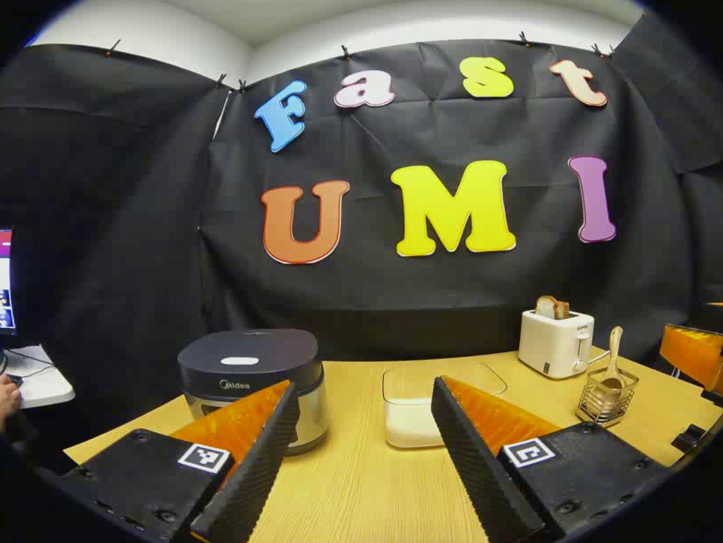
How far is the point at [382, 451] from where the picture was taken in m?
0.354 meters
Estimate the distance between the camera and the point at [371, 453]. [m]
0.348 meters
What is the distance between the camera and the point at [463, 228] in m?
0.722 meters
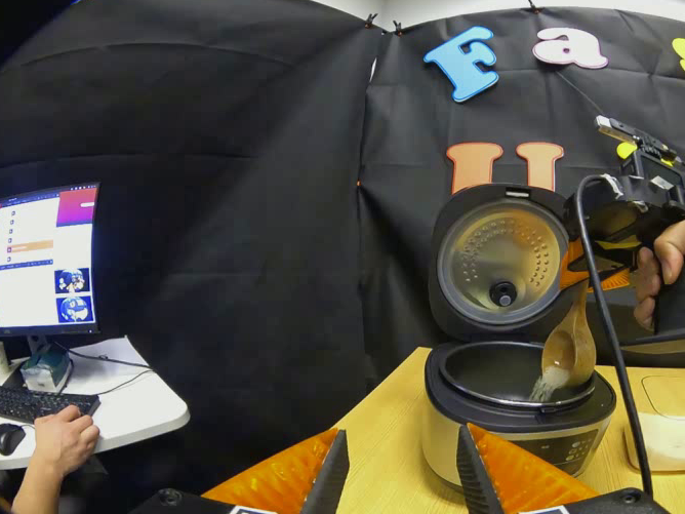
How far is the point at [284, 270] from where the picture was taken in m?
0.900 meters
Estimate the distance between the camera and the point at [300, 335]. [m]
0.914 meters
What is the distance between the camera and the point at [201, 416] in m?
0.782 meters
